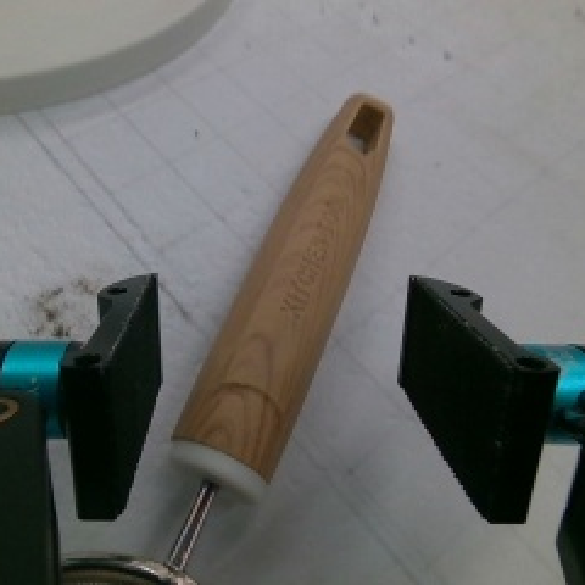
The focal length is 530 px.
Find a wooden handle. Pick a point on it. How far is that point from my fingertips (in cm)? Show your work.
Where the fingertips would meet: pixel (276, 327), depth ≈ 11.4 cm
Wooden handle: pixel (247, 396), depth ≈ 10.5 cm
Forward = object depth - fingertip depth = 10.5 - 11.4 = -0.9 cm
Right of the fingertips ≈ -0.7 cm
Down from the fingertips ≈ 1.3 cm
Distance = √(forward² + right² + down²) = √((-0.9)² + (-0.7)² + 1.3²) = 1.7 cm
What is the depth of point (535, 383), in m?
0.068
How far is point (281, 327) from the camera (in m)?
0.114
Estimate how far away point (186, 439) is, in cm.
10.1
